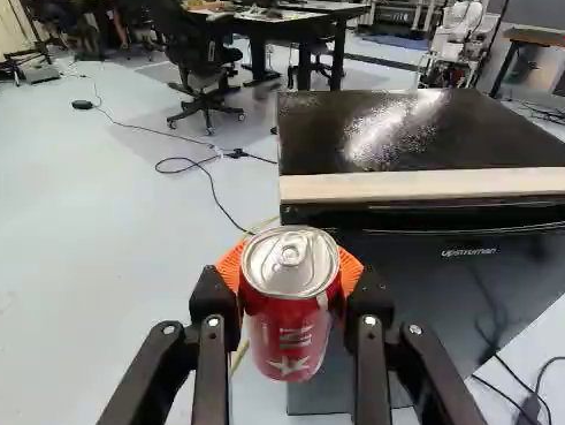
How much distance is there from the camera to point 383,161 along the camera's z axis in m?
0.40

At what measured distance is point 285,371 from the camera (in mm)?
193

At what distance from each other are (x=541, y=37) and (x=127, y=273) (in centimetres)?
349.2

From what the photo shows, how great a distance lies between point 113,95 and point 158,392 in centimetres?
363.5

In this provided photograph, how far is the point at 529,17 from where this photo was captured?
2.46 m

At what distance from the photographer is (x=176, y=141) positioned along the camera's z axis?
2.15 m

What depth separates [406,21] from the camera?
5034 millimetres

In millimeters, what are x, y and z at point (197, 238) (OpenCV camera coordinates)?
(-415, 130, 1360)

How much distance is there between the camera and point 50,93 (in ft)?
10.03

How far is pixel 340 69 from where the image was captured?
2536mm

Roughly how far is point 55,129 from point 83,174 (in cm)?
95.0

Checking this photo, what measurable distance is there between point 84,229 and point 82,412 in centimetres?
87.9

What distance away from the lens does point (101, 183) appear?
173.2 centimetres

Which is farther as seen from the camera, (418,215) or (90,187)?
(90,187)

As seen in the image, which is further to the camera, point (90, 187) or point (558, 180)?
point (90, 187)

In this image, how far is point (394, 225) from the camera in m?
0.34

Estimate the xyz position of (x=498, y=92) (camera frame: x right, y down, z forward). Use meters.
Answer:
(2.315, -1.281, 2.832)

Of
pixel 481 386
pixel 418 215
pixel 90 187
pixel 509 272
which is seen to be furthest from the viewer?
pixel 90 187

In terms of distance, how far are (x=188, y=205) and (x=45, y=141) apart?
156.8 cm

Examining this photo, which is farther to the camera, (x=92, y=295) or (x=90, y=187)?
(x=90, y=187)

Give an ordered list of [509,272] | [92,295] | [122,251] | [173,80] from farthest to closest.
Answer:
[173,80] > [122,251] > [92,295] > [509,272]

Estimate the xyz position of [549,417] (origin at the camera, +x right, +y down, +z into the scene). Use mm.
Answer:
(824, 634, 796)

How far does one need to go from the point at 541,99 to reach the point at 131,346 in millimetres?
3923
